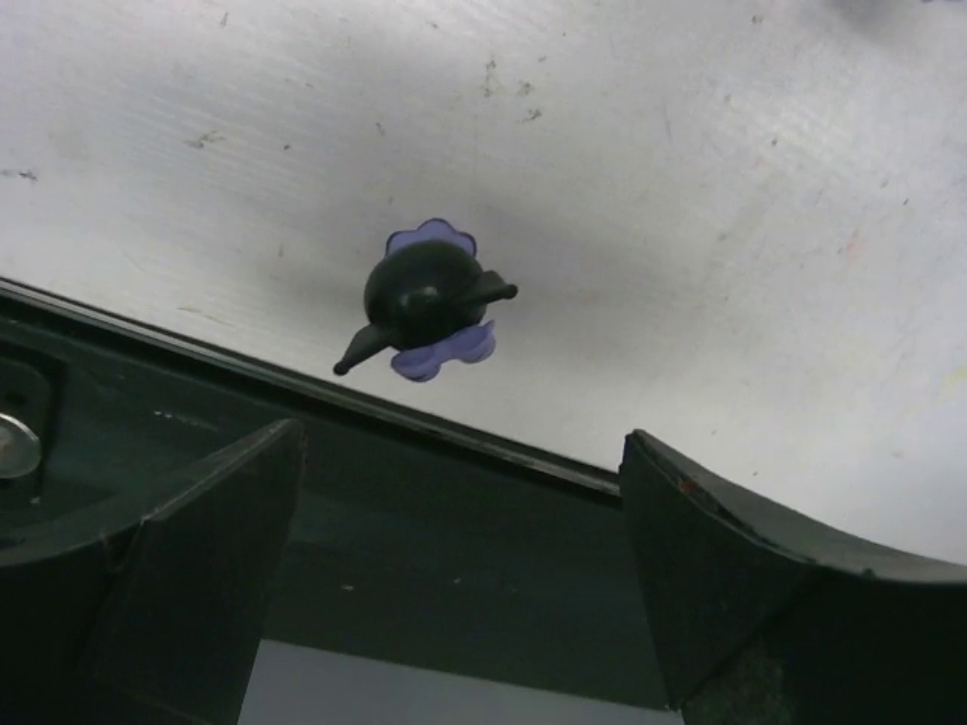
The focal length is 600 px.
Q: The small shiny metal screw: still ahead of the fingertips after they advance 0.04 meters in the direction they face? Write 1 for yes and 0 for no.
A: 0
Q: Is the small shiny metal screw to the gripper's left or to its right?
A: left
